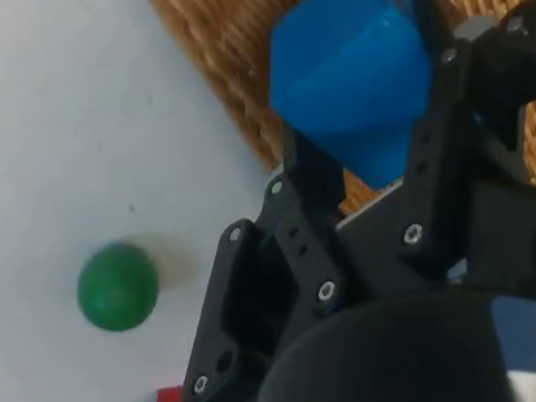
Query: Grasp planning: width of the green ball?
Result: ~4 centimetres.
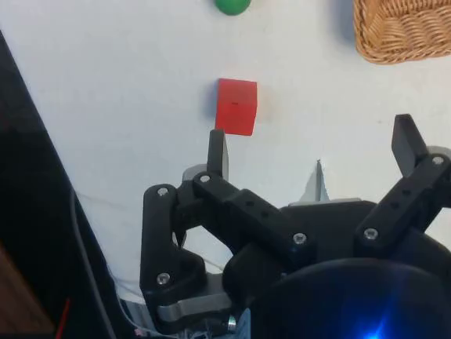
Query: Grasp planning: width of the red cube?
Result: ~5 centimetres.
